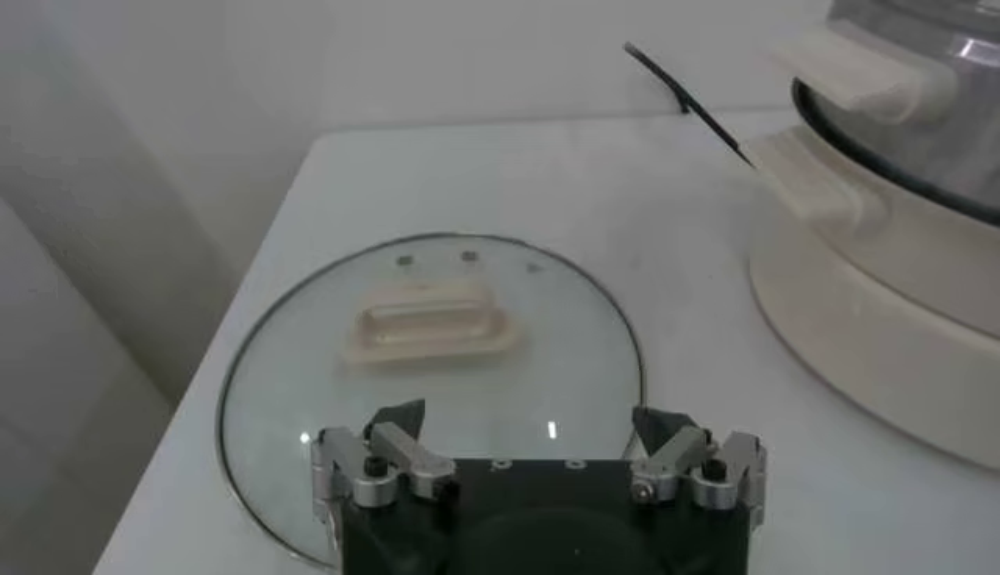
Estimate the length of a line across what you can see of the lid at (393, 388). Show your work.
True span ≈ 28.6 cm
Edges: (219, 452), (618, 307)
Apparent span = √((618 - 219)² + (452 - 307)²) = 425 px
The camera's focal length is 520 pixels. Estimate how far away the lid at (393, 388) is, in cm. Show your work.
Distance = focal length × true span / apparent span = 520 × 28.6 / 425 = 35.0 cm
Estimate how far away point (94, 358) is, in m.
0.61
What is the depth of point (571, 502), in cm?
14.7
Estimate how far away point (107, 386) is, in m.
0.63
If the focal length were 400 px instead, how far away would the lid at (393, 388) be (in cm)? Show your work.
Distance = focal length × true span / apparent span = 400 × 28.6 / 425 = 26.9 cm
